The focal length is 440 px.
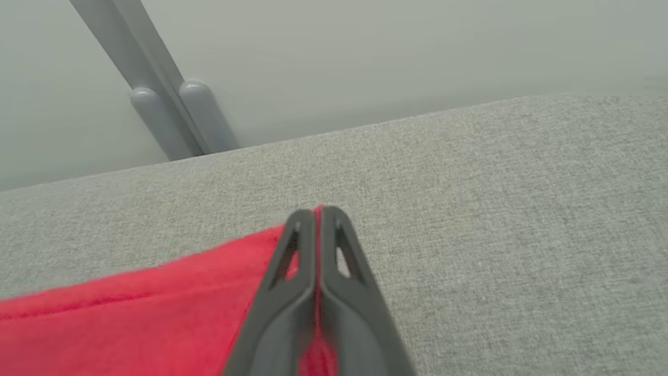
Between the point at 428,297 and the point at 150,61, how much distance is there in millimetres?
457

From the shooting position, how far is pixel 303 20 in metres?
0.486

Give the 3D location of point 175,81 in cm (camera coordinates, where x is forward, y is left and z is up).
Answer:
(53.7, 19.8, 13.3)

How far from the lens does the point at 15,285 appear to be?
9.06 inches

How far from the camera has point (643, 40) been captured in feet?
1.792

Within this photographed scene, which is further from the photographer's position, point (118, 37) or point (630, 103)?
point (118, 37)

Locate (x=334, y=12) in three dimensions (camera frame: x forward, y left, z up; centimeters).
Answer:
(48.3, -0.1, 19.2)

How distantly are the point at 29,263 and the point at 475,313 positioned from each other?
0.240 metres

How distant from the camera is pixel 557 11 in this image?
1.658ft

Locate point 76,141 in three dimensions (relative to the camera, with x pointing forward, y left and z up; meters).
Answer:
(0.609, 0.372, 0.067)

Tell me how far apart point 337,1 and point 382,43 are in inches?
3.06

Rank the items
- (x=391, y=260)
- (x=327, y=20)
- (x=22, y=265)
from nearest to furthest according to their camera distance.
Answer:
(x=391, y=260), (x=22, y=265), (x=327, y=20)

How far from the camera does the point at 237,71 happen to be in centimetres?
53.2

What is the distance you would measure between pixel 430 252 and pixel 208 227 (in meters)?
0.118

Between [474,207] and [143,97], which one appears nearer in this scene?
[474,207]

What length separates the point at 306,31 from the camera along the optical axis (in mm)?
498

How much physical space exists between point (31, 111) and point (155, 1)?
26.1 centimetres

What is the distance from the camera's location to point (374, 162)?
255 mm

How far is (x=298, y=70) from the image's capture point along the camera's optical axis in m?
0.537

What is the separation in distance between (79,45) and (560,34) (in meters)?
0.564

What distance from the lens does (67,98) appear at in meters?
0.549

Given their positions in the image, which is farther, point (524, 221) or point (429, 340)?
point (524, 221)

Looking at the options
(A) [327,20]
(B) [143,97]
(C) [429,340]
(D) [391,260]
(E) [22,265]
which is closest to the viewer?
(C) [429,340]
